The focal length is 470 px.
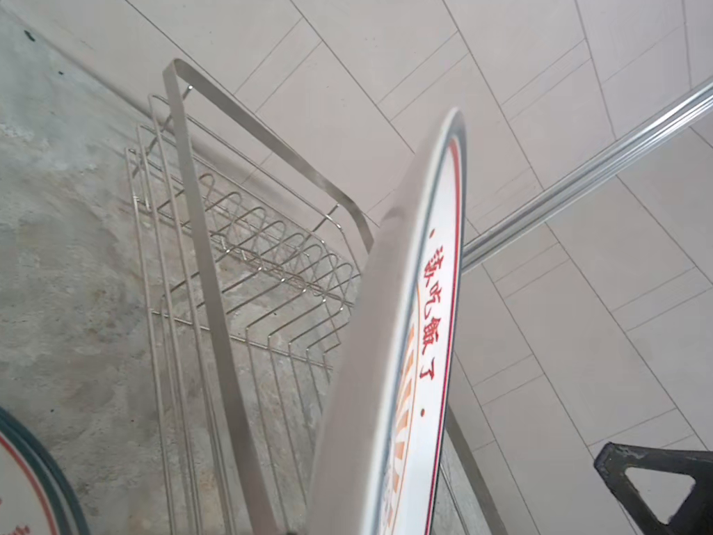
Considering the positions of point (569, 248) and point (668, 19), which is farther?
point (569, 248)

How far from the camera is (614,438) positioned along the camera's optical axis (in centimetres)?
74.8

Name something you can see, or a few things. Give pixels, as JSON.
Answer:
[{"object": "held plate", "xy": [405, 389]}]

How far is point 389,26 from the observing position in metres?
0.599

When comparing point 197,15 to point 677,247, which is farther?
point 677,247

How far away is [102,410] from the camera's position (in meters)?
0.277

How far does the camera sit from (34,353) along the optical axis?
258mm

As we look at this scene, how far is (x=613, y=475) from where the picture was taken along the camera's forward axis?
0.860 ft

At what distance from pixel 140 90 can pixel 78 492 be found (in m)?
0.452

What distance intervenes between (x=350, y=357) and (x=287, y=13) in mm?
559

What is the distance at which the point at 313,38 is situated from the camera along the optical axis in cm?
57.6

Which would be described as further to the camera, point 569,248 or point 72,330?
point 569,248

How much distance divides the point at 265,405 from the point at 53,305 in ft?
0.650

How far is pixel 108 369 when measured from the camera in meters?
0.295

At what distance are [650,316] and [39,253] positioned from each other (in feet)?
2.736

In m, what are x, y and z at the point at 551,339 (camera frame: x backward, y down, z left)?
(-0.850, 0.121, -0.332)

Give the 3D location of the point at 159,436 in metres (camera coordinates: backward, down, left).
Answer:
(-0.301, 0.109, 0.137)

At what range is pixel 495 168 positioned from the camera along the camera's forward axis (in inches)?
33.22
